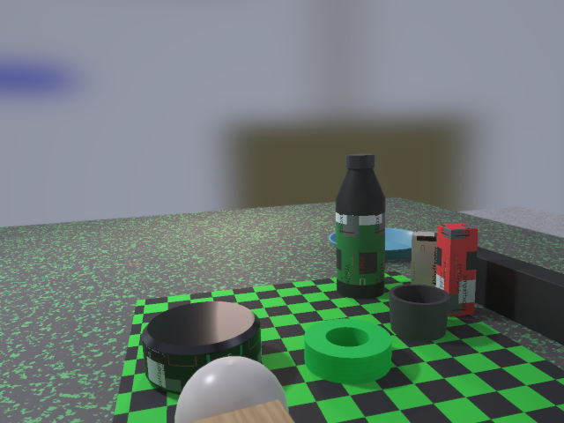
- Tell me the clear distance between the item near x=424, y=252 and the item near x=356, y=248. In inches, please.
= 1.1
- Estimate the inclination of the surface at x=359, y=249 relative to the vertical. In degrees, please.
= 0
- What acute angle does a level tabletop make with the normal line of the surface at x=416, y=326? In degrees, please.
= 4
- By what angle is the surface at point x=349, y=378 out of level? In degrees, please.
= 90
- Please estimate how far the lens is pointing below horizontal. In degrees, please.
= 10
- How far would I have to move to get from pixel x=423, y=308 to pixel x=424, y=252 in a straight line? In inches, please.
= 4.5
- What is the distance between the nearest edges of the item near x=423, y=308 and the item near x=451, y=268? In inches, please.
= 0.6
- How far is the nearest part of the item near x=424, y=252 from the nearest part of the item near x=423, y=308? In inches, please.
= 2.6
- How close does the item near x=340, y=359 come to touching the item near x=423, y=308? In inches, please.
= 1.1
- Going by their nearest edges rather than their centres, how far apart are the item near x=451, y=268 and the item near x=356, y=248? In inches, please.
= 2.2
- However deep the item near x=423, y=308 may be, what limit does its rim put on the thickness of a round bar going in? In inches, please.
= 1.6
